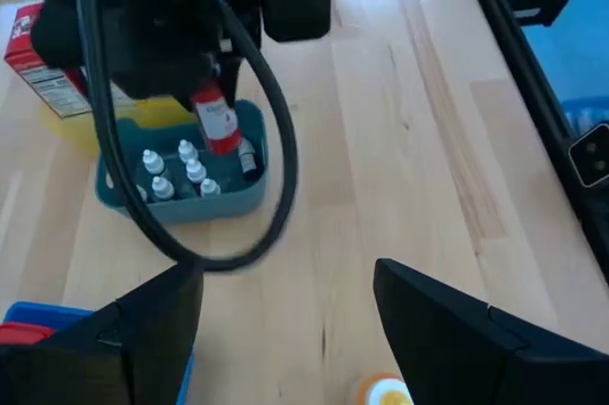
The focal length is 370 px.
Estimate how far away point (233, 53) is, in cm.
23.0
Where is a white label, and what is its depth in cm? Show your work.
Location: (218, 118)
Edge pixels: (201, 124), (234, 110)
Size in the image = √((234 − 201)² + (124 − 110)²) = 36 px
True size ≈ 2.9 cm
Distance from the camera = focal length × true size / size in the image = 370 × 2.9 / 36 = 29.8 cm
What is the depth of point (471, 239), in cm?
32.7
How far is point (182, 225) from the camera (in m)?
0.366
